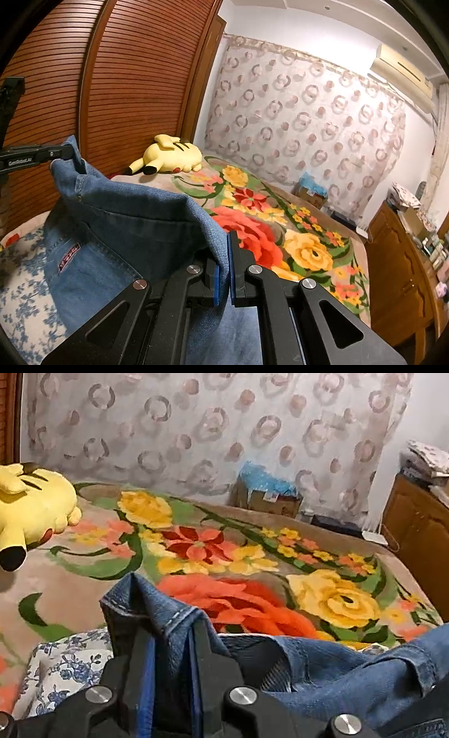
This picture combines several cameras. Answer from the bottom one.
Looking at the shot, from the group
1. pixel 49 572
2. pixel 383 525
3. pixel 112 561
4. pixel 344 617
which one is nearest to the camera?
pixel 49 572

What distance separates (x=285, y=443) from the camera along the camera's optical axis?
6.023ft

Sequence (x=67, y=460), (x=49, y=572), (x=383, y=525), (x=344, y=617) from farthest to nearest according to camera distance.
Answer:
(x=383, y=525) > (x=67, y=460) > (x=344, y=617) > (x=49, y=572)

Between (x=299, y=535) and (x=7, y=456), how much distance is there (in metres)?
1.04

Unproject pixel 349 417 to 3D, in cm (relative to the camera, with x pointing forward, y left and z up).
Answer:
(177.4, -74.8, 78.0)

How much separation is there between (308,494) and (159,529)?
122.2cm

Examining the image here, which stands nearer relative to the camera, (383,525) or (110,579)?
(110,579)

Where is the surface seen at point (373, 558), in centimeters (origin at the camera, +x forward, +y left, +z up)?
(128.6, -60.6, -1.3)

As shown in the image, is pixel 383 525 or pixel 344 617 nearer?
pixel 344 617

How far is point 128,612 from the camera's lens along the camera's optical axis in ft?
0.37

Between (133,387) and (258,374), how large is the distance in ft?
2.19

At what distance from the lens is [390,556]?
4.544 ft

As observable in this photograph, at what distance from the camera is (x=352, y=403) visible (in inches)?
68.20

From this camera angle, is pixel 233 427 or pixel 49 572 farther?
pixel 233 427

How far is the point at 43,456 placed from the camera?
1.73m

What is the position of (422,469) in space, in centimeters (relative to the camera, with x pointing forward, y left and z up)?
(174.1, -119.9, 49.1)

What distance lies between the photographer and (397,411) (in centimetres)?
176.3

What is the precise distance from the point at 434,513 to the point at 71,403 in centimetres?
207.8

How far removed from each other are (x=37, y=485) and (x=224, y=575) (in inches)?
21.79

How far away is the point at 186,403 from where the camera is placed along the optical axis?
1682 mm

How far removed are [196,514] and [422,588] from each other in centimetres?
131.0

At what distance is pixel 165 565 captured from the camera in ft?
2.85

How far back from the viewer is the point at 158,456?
1.81 metres
